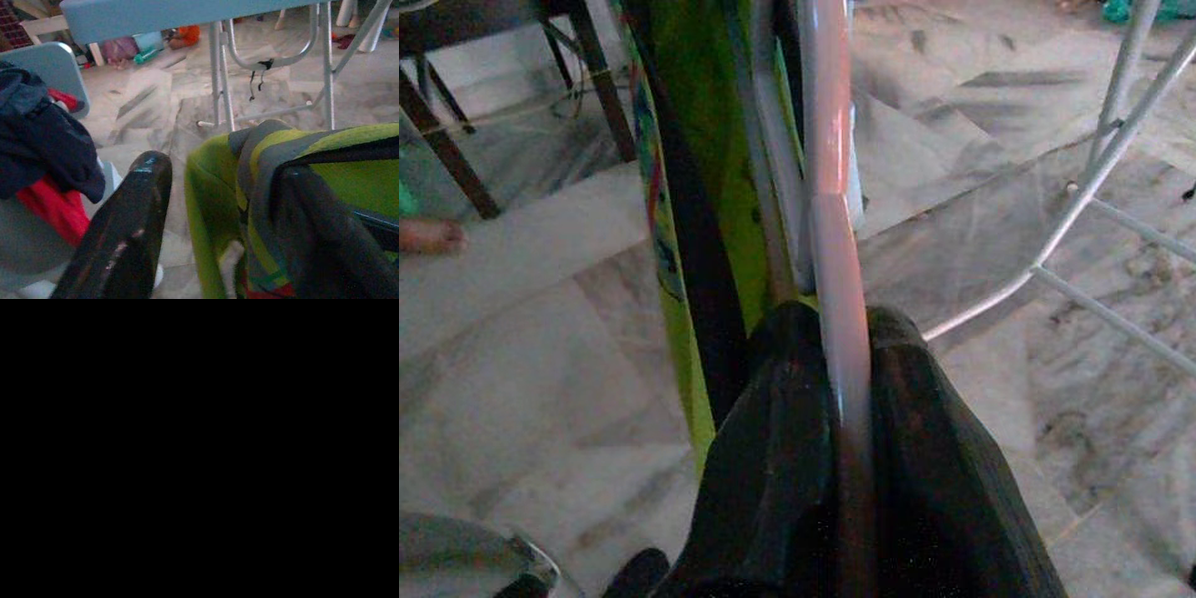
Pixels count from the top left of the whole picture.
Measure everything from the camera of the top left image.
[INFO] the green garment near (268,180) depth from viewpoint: 3 inches
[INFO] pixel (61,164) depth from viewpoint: 15 inches
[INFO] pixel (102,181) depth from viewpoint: 18 inches
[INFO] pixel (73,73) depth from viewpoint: 23 inches
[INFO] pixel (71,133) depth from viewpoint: 16 inches
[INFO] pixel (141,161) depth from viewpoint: 3 inches
